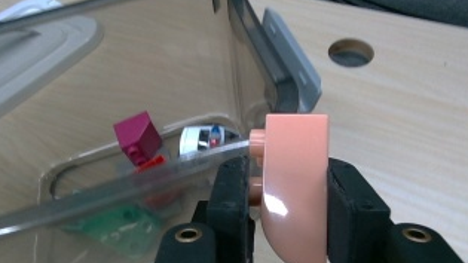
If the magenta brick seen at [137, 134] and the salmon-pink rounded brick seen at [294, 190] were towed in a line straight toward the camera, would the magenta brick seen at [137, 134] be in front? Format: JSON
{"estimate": "no"}

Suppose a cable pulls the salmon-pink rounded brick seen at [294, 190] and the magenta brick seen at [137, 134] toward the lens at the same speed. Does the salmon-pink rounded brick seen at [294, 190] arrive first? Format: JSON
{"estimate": "yes"}

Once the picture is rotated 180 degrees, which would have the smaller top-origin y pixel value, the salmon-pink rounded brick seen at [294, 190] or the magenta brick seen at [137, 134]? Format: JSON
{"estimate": "the salmon-pink rounded brick"}

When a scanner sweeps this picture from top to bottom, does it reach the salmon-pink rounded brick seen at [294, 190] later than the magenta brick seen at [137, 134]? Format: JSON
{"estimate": "yes"}

